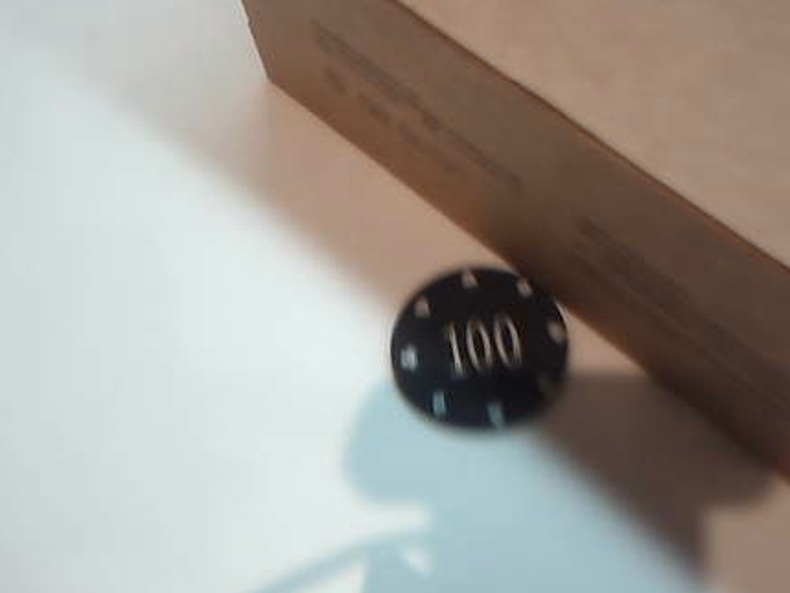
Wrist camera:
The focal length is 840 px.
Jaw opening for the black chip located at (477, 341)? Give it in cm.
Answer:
4 cm
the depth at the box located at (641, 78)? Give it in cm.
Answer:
12 cm
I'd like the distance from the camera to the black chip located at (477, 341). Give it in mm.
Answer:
186 mm
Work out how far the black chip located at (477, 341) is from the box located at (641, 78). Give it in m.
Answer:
0.07 m
